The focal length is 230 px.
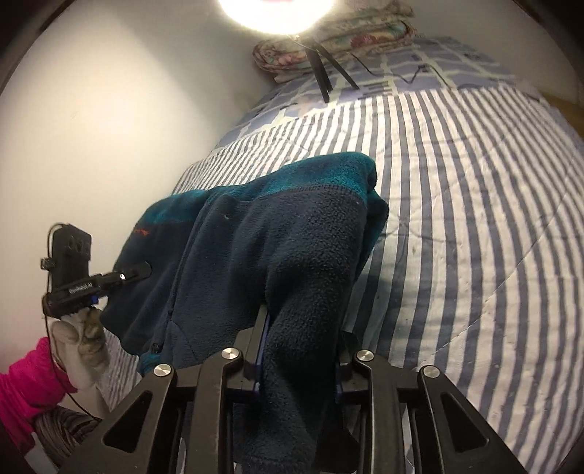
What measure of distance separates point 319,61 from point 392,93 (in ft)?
0.650

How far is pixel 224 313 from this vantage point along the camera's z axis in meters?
0.131

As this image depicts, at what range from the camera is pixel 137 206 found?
1.693ft

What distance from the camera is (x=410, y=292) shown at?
160 mm

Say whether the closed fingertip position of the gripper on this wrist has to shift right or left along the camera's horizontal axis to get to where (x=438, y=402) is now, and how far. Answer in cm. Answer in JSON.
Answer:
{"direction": "right", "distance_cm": 4.3}

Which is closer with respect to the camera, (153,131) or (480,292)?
(480,292)

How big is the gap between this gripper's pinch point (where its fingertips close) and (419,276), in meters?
0.107

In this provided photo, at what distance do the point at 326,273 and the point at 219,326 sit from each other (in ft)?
0.264

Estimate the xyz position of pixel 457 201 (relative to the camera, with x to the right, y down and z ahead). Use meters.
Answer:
(0.160, -0.048, 0.174)

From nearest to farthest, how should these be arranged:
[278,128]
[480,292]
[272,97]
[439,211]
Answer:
1. [480,292]
2. [439,211]
3. [278,128]
4. [272,97]

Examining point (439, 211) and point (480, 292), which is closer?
point (480, 292)

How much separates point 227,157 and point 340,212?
1.623 ft

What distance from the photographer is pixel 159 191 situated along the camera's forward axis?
0.565 m

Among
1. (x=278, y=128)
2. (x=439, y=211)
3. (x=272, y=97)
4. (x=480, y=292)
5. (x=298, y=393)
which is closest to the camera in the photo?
(x=298, y=393)

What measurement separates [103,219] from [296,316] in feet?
2.041

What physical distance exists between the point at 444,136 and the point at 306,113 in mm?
325

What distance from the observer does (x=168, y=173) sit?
0.578 meters

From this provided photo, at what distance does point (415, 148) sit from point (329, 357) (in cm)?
27.3

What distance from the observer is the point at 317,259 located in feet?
0.292

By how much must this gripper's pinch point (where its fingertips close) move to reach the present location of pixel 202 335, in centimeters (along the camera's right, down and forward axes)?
(-6.0, 1.8, 0.1)

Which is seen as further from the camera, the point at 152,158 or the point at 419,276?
the point at 152,158

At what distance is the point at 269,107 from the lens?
0.648 meters

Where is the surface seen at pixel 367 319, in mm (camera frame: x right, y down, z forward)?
(59, 54, 168)

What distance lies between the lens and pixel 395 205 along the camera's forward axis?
8.25 inches

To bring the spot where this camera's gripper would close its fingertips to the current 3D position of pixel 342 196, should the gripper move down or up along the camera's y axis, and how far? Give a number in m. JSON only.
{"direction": "up", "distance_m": 0.062}

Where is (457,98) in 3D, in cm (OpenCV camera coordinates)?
(28.9, -26.9, 24.6)

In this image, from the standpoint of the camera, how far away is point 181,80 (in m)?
0.529
